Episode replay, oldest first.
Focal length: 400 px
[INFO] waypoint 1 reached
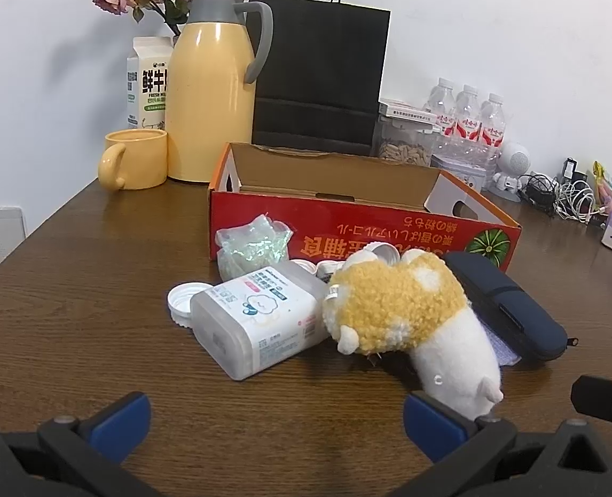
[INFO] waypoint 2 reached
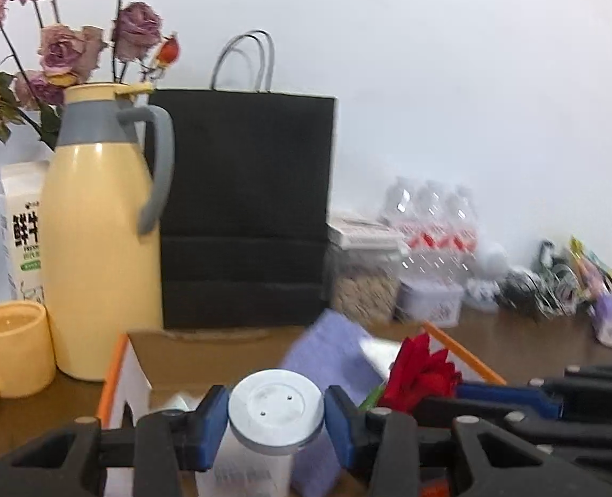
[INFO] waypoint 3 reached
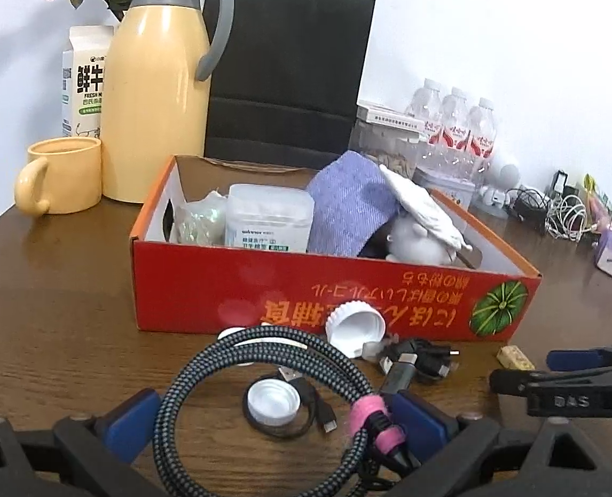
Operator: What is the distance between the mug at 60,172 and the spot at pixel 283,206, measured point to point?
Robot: 0.280 m.
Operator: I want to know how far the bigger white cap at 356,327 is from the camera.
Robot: 0.271 m.
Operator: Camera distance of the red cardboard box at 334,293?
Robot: 0.269 m.
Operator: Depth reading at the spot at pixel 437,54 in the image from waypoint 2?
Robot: 0.650 m.
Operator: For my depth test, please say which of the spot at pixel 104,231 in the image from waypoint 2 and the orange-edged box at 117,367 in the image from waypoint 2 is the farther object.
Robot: The spot at pixel 104,231 in the image from waypoint 2.
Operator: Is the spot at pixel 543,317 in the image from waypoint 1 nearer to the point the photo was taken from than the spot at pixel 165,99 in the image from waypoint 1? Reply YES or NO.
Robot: YES.
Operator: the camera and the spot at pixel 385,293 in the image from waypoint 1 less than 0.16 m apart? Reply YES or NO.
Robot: NO.
